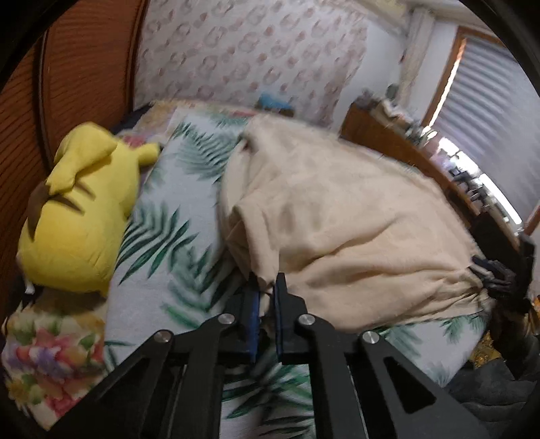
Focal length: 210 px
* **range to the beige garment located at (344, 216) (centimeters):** 19
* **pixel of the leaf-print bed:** (169, 270)
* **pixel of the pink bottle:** no pink bottle in view
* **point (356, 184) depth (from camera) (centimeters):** 26
